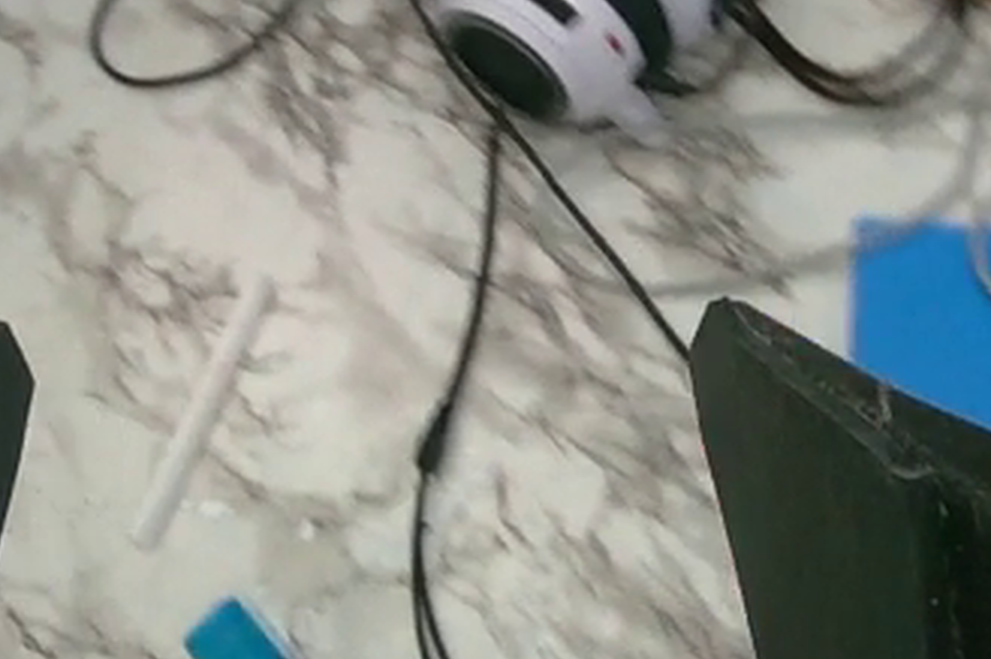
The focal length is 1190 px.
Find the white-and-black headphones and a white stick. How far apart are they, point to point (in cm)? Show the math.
White-and-black headphones: at (561, 10), depth ≈ 45.6 cm
White stick: at (215, 386), depth ≈ 49.8 cm
Gap across the image ≈ 20.7 cm
Depth gap = 49.8 - 45.6 = 4.2 cm
Straight-line distance = √(gap across the image² + depth gap²) = √(20.7² + 4.2²) = 21.1 cm
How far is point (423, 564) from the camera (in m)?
0.443
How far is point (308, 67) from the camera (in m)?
0.585
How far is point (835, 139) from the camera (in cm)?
49.6
